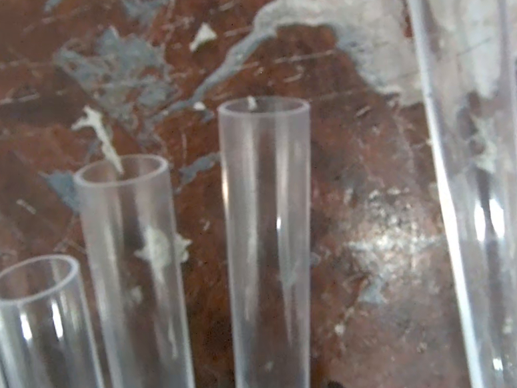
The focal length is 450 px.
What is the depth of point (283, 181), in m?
0.084
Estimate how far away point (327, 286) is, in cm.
9.3
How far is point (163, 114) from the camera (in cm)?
8.1
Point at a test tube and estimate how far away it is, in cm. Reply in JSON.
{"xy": [123, 193], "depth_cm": 8.2}
